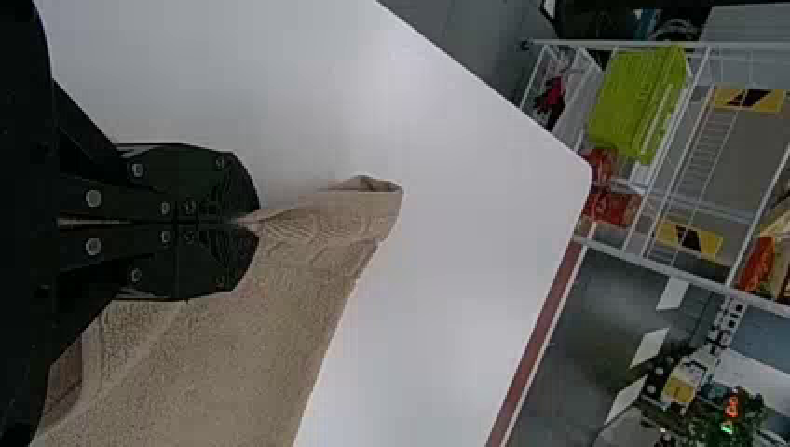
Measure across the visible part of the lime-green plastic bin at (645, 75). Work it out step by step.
True size ~ 23.9 cm
Edge pixels: (605, 83), (671, 109)
Size in the image = sqrt((671 - 605)**2 + (109 - 83)**2) = 71 px
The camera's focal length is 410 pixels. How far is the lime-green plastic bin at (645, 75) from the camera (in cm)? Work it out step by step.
Depth = focal length * true size / size in the image = 410 * 23.9 / 71 = 138.0 cm
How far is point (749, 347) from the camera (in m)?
8.767
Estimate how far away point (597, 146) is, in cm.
142.9
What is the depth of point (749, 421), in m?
7.357
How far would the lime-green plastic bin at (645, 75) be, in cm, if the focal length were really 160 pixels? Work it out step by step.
Depth = focal length * true size / size in the image = 160 * 23.9 / 71 = 53.9 cm
